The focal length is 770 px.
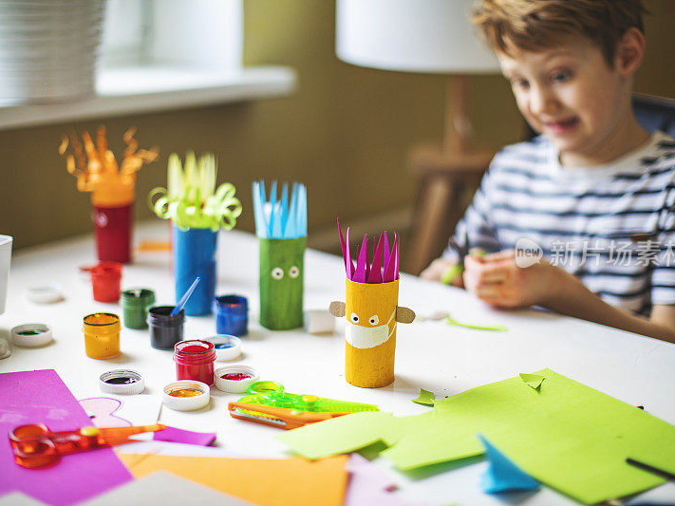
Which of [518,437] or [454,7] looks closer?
[518,437]

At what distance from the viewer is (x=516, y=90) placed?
1.28 metres

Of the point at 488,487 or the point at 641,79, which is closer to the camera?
the point at 488,487

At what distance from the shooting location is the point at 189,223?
107cm

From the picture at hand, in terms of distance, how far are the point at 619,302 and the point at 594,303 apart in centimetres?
13

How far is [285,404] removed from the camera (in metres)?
0.79

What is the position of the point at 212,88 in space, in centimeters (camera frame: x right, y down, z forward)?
(-26, -35, 162)

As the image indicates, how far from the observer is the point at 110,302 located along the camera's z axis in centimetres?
111

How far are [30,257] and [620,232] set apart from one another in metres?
0.98

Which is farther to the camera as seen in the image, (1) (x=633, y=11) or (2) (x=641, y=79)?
(2) (x=641, y=79)

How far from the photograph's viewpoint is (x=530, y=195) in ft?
4.56

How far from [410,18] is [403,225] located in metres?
0.95

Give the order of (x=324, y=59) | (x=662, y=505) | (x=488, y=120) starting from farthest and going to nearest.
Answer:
(x=488, y=120)
(x=324, y=59)
(x=662, y=505)

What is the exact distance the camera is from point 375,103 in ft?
7.31

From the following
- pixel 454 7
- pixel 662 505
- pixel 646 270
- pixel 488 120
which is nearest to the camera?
pixel 662 505

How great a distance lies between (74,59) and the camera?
1.28m

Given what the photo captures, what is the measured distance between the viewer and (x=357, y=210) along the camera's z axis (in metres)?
2.26

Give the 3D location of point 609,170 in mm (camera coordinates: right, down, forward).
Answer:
(448, -136, 1262)

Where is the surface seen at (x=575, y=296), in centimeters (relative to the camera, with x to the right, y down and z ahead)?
(34, 6, 110)

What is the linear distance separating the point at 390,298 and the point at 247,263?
0.49 m

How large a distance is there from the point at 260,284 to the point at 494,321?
32cm

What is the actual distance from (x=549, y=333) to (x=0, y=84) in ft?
3.08

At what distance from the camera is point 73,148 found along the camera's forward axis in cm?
148
